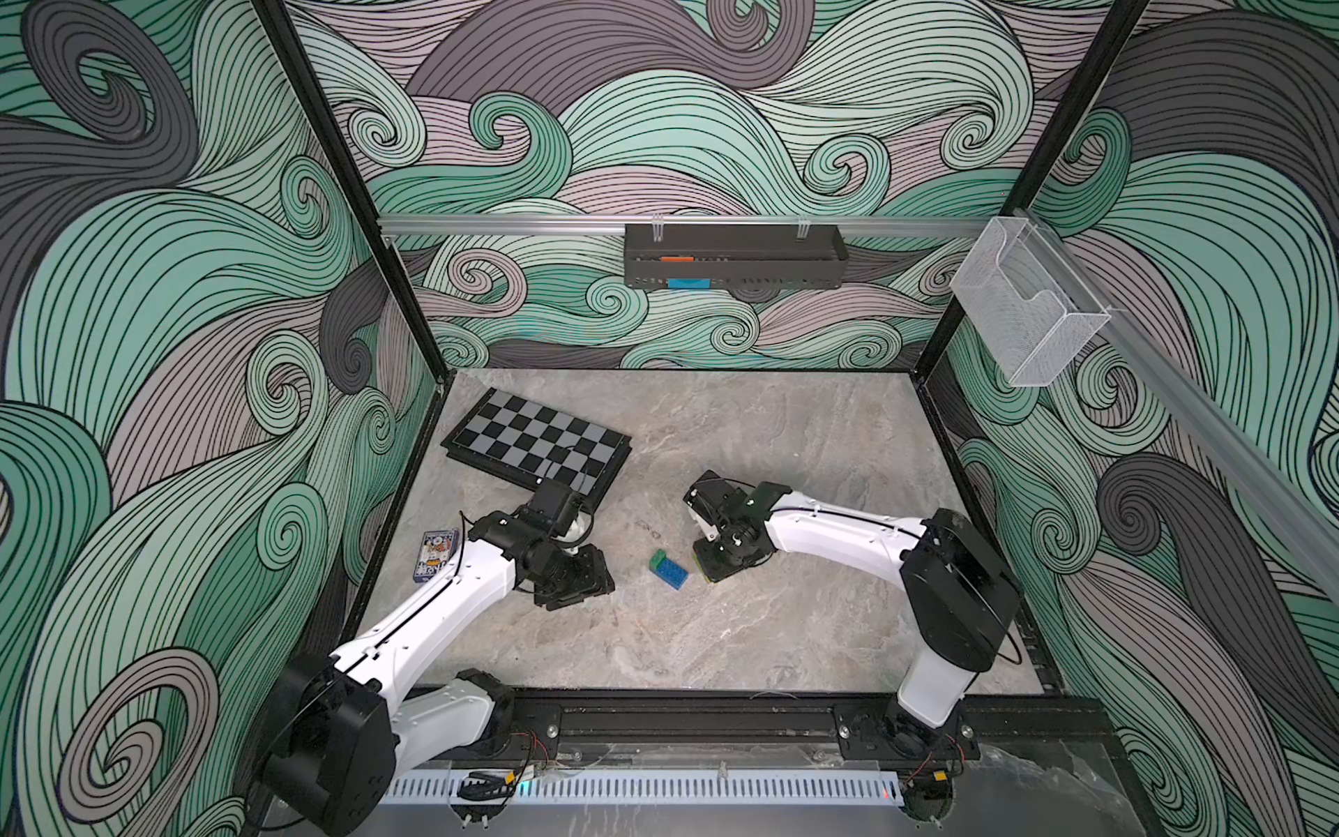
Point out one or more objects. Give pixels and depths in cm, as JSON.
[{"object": "black base rail", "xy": [561, 729], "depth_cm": 75.2}, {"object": "black grey chessboard", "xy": [549, 452], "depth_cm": 103.3}]
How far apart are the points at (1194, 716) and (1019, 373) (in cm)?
48.9
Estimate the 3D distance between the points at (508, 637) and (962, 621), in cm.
67.6
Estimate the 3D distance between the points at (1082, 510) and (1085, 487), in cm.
3.7
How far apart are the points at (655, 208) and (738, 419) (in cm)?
47.9
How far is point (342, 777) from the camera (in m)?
0.386
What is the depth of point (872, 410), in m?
1.160
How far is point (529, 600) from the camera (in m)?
0.881
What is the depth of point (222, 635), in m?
0.651
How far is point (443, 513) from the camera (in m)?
0.994
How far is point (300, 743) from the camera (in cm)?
41.9
